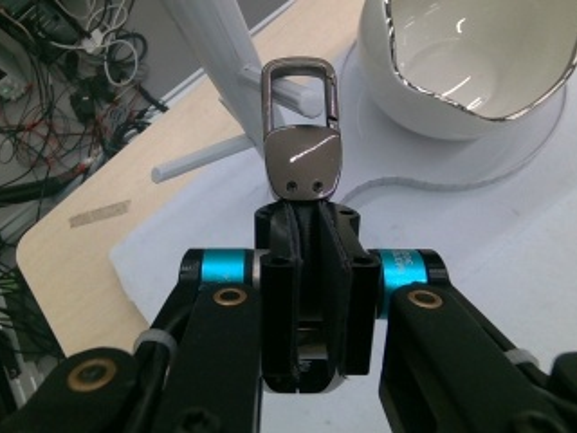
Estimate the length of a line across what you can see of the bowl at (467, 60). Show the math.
Actual span ~ 12.4 cm
Opposite edges: (363, 70), (574, 70)
Apparent span = 574 - 363 = 211 px
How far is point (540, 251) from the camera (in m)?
0.276
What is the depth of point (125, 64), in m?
1.229
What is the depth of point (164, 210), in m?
0.349
